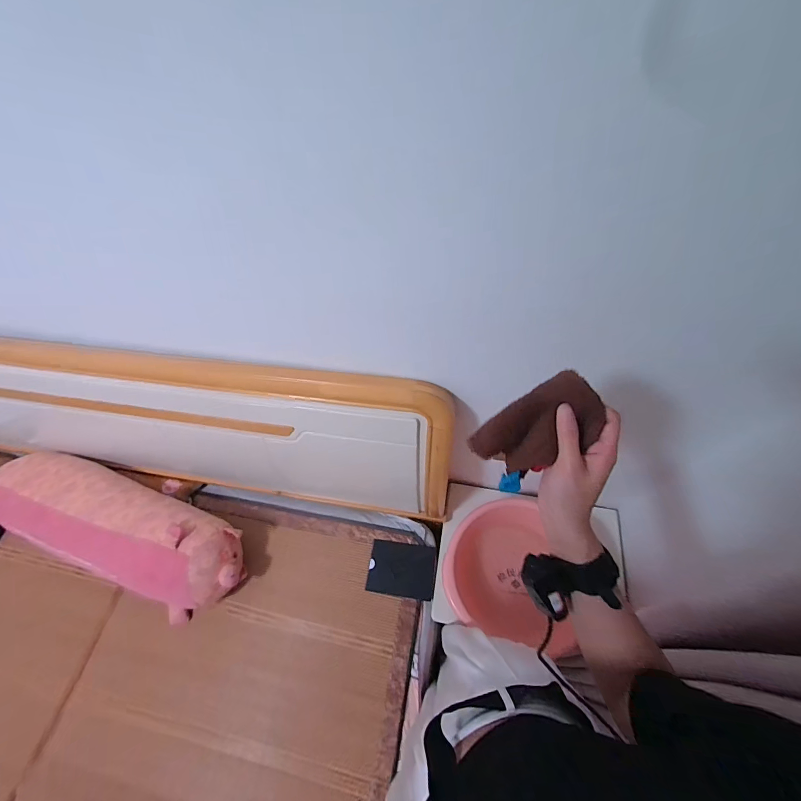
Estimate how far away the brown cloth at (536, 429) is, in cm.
37.3
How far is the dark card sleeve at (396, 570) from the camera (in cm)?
103.6
